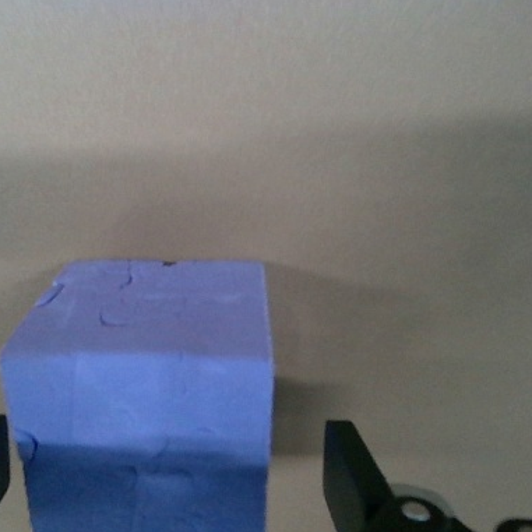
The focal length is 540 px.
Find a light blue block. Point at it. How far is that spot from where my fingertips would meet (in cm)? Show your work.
Where the fingertips would meet: pixel (167, 448), depth ~ 16.4 cm
Light blue block: pixel (136, 366), depth ~ 11.3 cm
Forward = object depth - fingertip depth = 11.3 - 16.4 = -5.1 cm
Right of the fingertips ~ -0.3 cm
Down from the fingertips ~ -3.6 cm
Straight-line distance = sqrt(forward**2 + right**2 + down**2) = sqrt((-5.1)**2 + (-0.3)**2 + (-3.6)**2) = 6.2 cm
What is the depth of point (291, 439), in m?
0.183
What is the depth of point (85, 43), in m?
0.146
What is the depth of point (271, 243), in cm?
16.2
